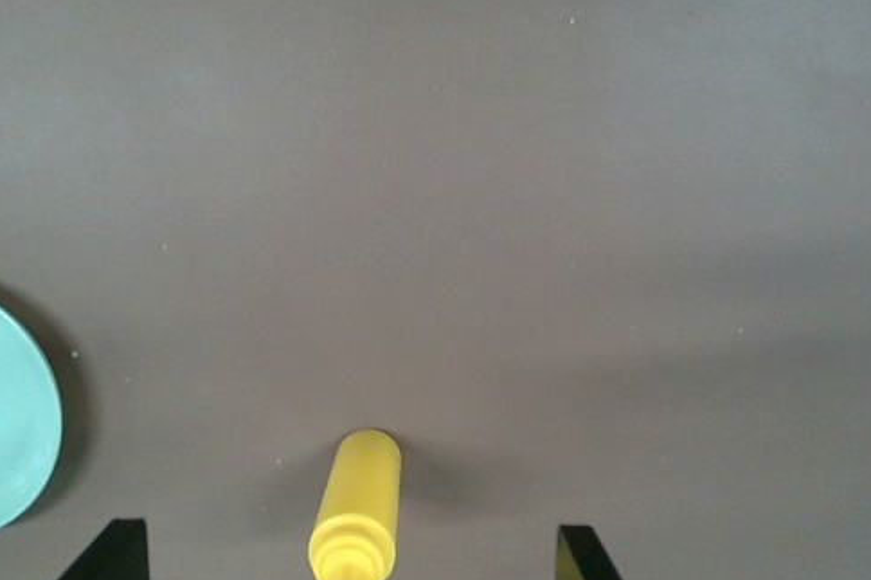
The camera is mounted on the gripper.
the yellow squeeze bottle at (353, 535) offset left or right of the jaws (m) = 0.014 to the left
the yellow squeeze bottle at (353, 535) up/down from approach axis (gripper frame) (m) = 0.095 down
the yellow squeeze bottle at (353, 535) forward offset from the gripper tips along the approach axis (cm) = 19.3
